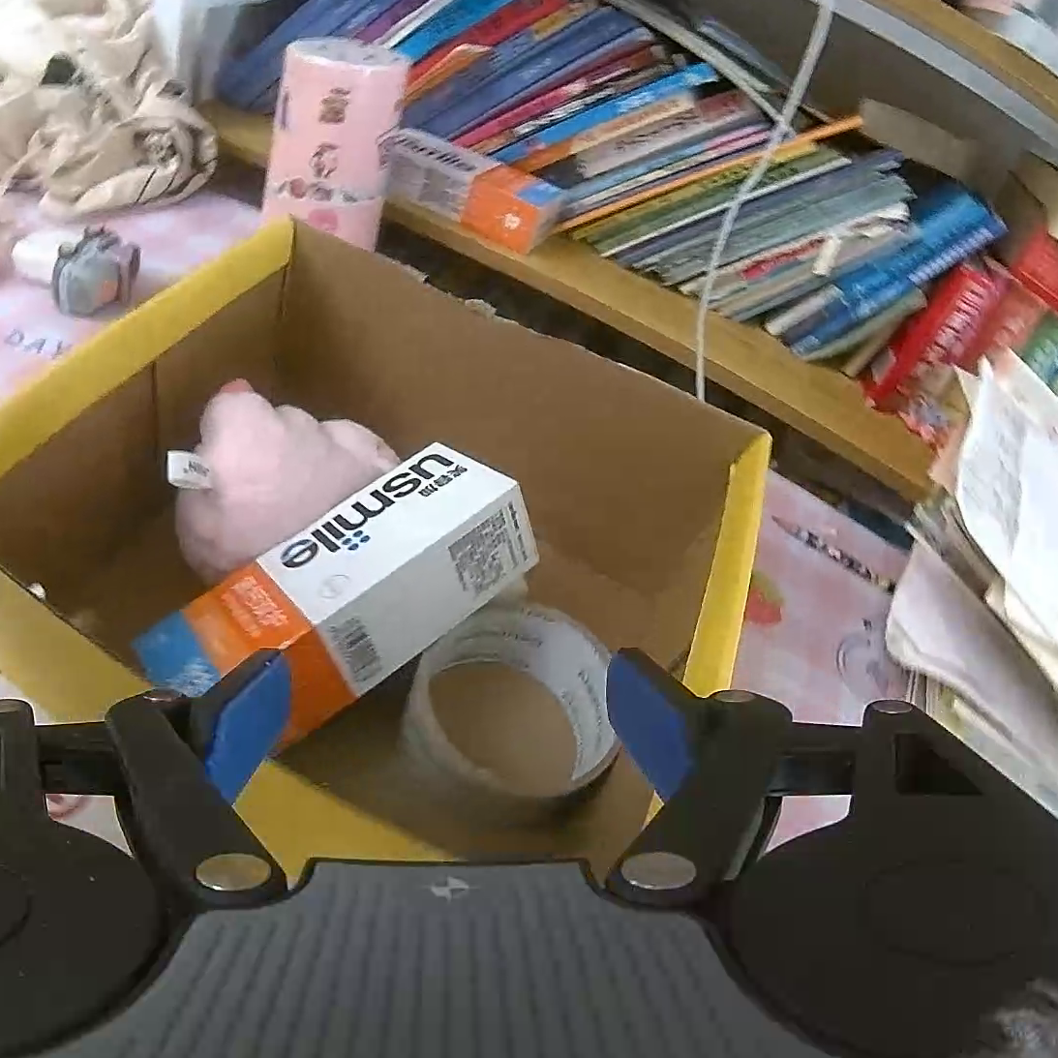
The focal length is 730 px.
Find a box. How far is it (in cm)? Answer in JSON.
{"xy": [433, 537], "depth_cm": 24.9}
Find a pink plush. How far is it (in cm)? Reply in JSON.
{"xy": [283, 468], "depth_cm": 27.1}
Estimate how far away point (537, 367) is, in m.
0.31
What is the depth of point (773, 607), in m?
0.38
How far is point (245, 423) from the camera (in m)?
0.27
